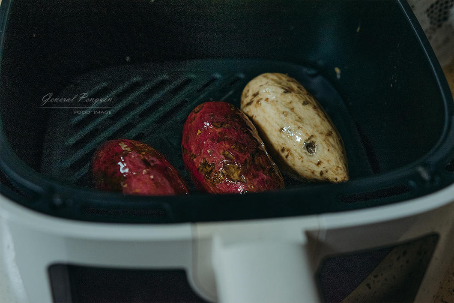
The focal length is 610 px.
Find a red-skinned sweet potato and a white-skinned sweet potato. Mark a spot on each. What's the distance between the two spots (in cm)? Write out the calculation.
Red-skinned sweet potato: at (227, 151), depth ≈ 50.4 cm
White-skinned sweet potato: at (295, 127), depth ≈ 53.6 cm
Gap in the image plane ≈ 6.3 cm
Depth gap = 53.6 − 50.4 = 3.2 cm
Straight-line distance = √(gap in the image plane² + depth gap²) = √(6.3² + 3.2²) = 7.1 cm
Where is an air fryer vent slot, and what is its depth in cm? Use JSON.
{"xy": [375, 194], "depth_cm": 49.7}
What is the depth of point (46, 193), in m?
0.40
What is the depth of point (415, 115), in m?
0.55
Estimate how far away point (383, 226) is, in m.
0.41
